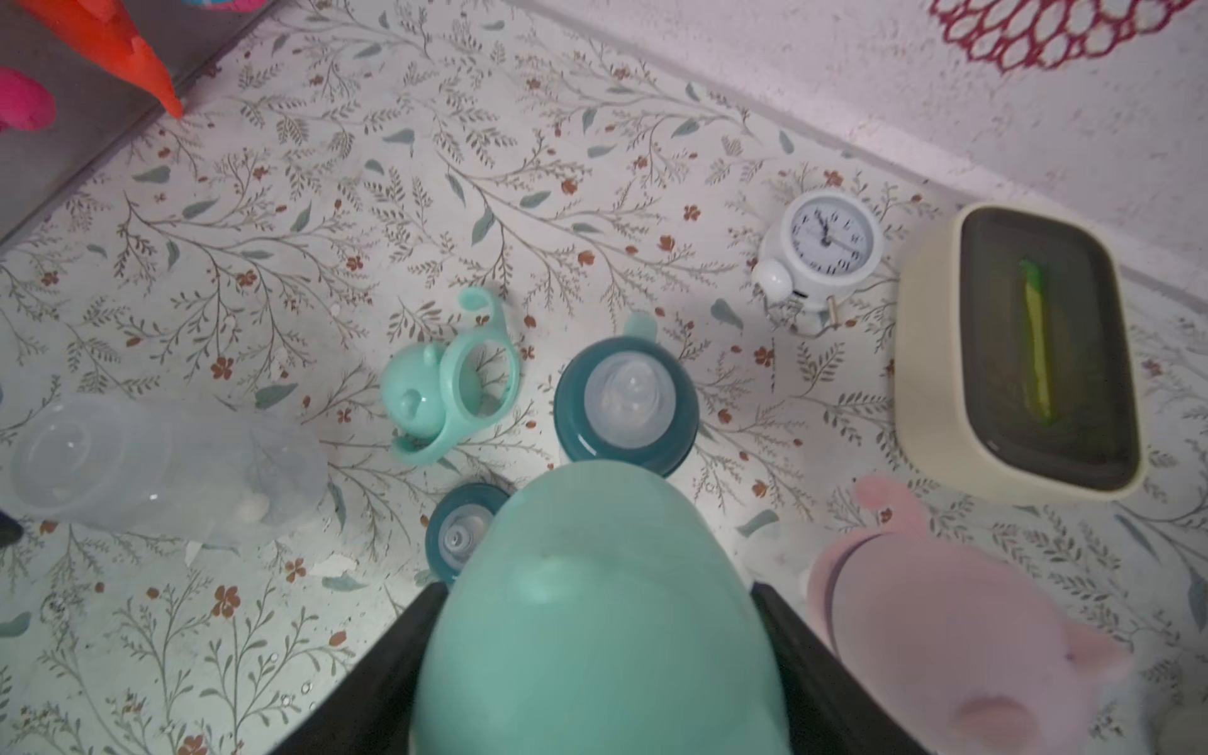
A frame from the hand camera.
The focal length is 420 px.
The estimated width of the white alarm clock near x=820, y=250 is 10.6 cm.
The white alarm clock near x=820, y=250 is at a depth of 34.6 cm.
